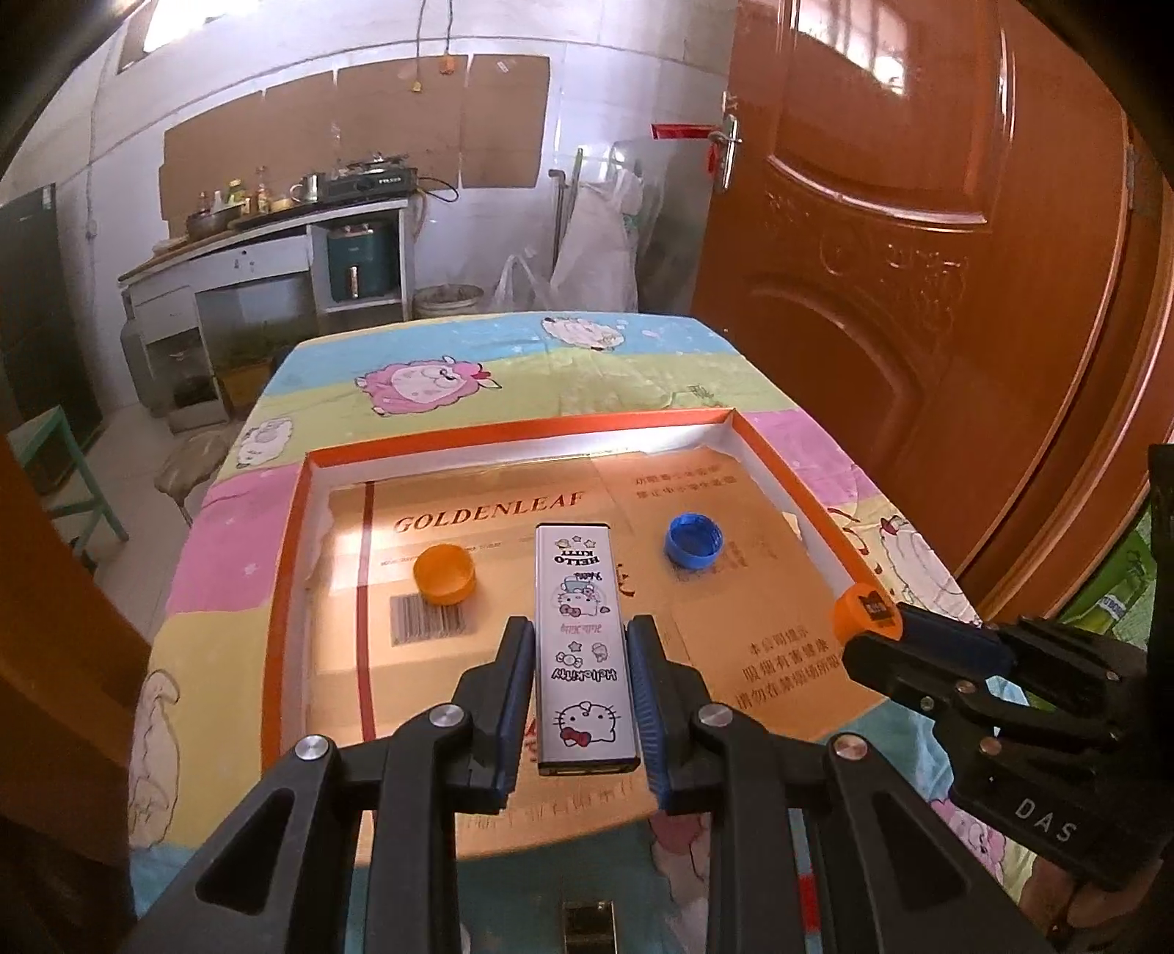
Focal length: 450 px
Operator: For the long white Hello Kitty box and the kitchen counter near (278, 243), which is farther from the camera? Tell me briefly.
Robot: The kitchen counter is further away.
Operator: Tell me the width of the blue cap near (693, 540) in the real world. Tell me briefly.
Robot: Probably around 32 millimeters.
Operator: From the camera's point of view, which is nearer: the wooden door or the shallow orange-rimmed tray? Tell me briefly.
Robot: That would be the shallow orange-rimmed tray.
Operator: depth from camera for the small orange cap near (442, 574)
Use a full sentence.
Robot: The camera is 207 millimeters from the small orange cap near (442, 574).
